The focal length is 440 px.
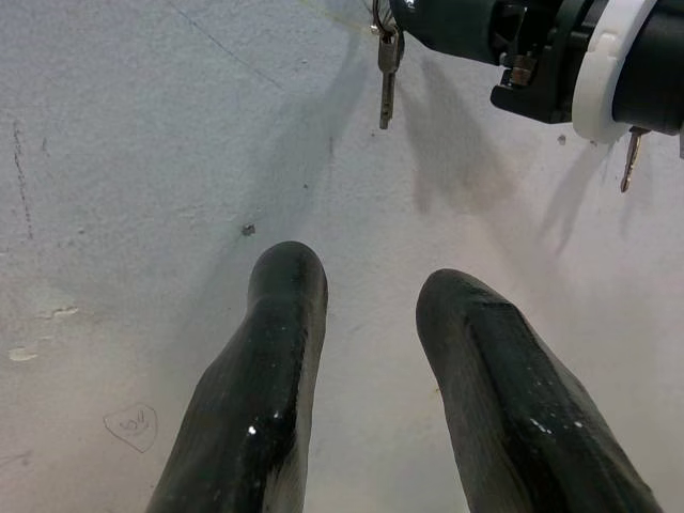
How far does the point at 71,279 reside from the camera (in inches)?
9.09

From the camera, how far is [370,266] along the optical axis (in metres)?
0.306

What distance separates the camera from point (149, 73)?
0.209 meters

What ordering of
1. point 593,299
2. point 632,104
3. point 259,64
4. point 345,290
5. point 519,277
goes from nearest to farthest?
1. point 632,104
2. point 259,64
3. point 345,290
4. point 519,277
5. point 593,299

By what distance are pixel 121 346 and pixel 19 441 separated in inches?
3.23

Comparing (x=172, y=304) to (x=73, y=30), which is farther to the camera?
(x=172, y=304)

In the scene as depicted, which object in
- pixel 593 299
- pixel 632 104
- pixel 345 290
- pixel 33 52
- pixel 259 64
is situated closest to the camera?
pixel 632 104

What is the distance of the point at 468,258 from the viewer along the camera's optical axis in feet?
1.110

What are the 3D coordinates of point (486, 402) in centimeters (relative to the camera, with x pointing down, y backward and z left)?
(2.1, -6.4, -2.1)

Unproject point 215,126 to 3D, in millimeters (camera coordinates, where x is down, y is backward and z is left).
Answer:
(-71, -231, 70)

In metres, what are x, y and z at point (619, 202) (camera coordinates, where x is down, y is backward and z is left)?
(-0.050, -0.385, -0.245)

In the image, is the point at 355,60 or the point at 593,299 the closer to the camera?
the point at 355,60

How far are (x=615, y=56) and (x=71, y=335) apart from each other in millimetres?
284

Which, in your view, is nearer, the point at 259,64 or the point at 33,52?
the point at 33,52

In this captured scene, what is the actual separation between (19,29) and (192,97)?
73 millimetres

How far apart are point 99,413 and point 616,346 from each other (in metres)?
0.492

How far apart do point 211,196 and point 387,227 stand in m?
0.119

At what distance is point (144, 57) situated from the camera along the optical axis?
0.206 metres

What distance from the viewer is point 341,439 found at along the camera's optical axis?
1.183 feet

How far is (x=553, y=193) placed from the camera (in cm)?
34.9

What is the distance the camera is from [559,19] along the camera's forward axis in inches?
5.71

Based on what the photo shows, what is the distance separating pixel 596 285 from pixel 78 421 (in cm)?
44.2

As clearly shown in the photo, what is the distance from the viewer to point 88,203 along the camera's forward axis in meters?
0.220
